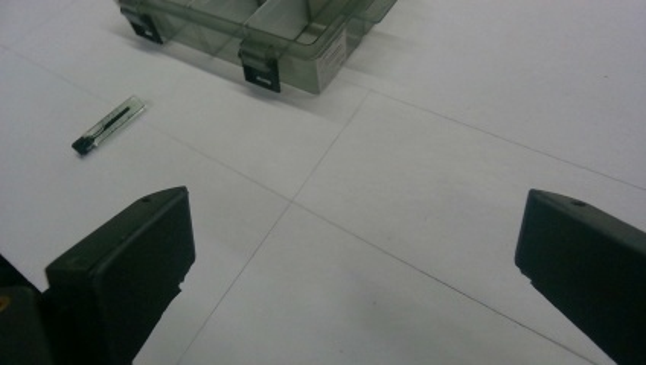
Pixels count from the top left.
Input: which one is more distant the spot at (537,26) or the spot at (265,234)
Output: The spot at (537,26).
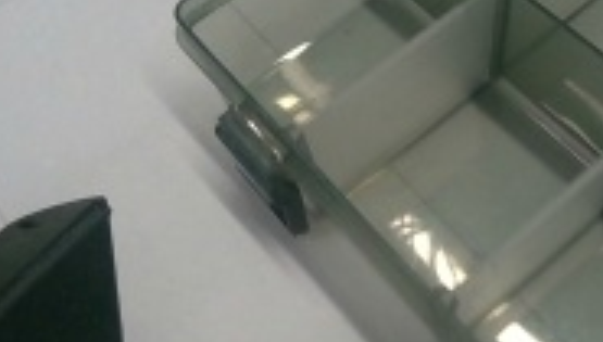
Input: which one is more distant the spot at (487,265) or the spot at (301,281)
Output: The spot at (301,281).
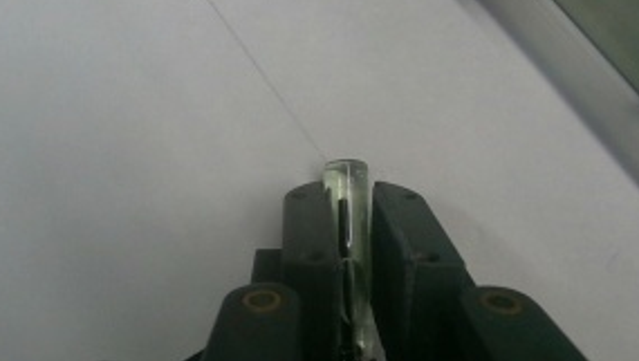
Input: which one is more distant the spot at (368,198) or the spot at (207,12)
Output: The spot at (207,12).
